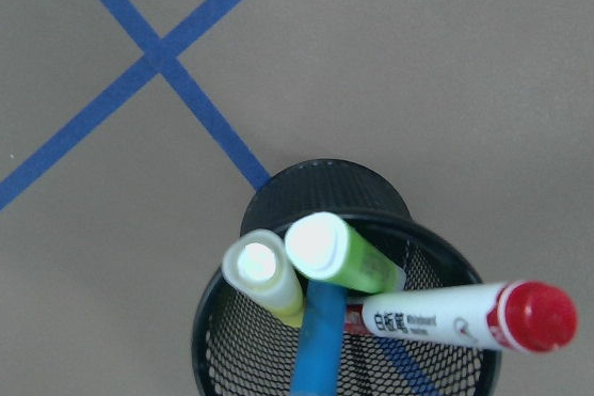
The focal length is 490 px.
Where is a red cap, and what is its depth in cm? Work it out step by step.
Position in the image: (540, 312)
Edges: (530, 350), (551, 286)
Size in the image = √((551 - 530)² + (350 - 286)²) = 67 px
Real size ≈ 1.2 cm
Distance from the camera = focal length · real size / size in the image = 490 · 1.2 / 67 = 8.8 cm
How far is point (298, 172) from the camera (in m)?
0.218
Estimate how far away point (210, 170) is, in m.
0.229
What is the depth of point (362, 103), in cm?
21.7
